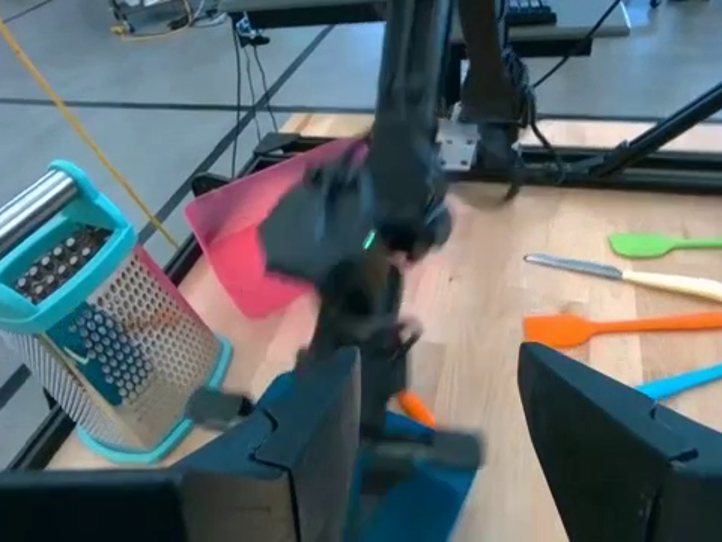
distance from camera to the spot at (361,110): 2.57 meters.
the spot at (310,310) / the spot at (432,455) distance: 0.31 meters.
viewer distance to the spot at (265,89): 2.92 meters.
farther object (the spot at (218,104) | the spot at (432,455)): The spot at (218,104).
spatial distance the spot at (218,104) to the spot at (515,398): 2.81 meters.
